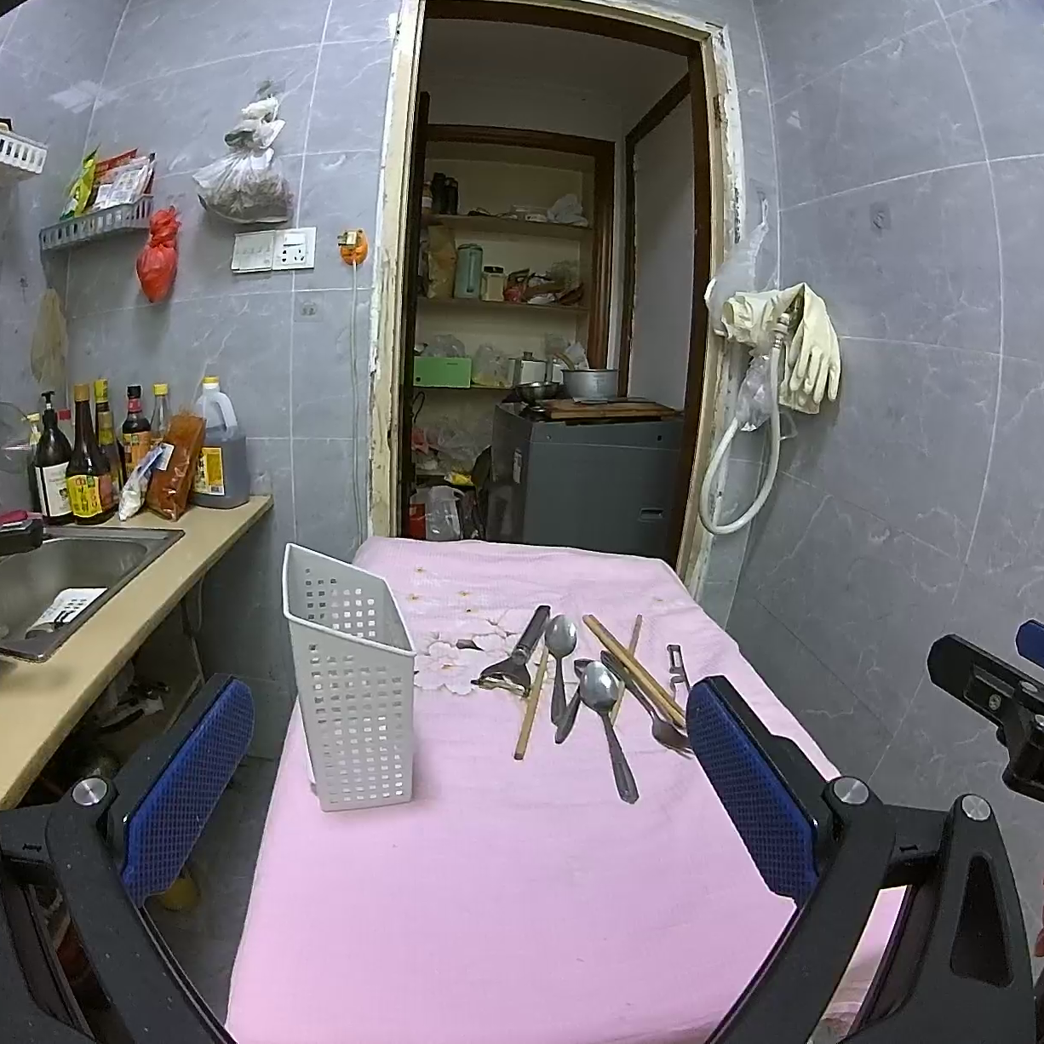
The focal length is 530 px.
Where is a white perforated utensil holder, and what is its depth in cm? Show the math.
Position in the image: (352, 687)
Edge pixels: (295, 682), (414, 662)
Size in the image = √((414 - 295)² + (682 - 662)²) = 121 px
Real size ≈ 7.1 cm
Distance = focal length × real size / size in the image = 530 × 7.1 / 121 = 31.1 cm
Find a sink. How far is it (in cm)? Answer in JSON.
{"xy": [71, 568], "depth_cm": 76.0}
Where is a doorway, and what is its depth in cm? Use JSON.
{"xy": [547, 278], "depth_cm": 211.0}
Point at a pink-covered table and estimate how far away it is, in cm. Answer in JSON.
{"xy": [479, 874], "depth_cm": 28.7}
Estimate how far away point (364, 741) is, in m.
0.314
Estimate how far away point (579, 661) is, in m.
0.532
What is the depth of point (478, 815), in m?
0.338
